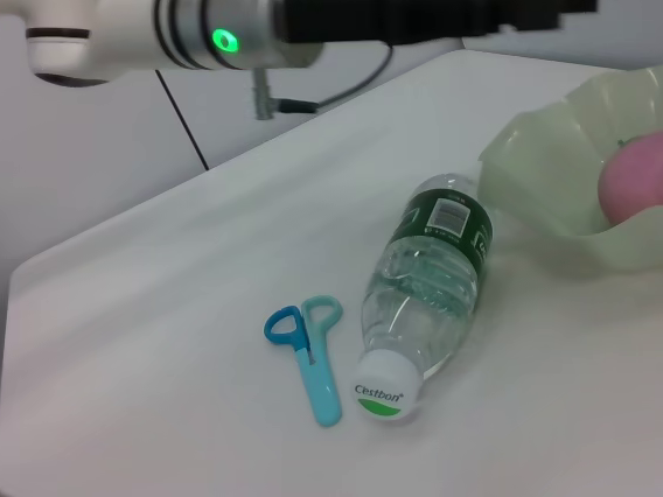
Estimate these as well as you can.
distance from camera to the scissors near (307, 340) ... 44.0 centimeters
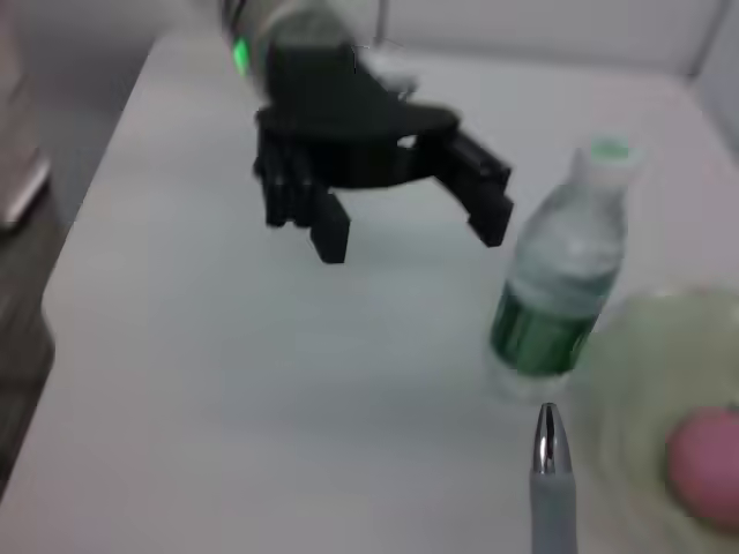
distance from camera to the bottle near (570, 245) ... 37.7 centimeters
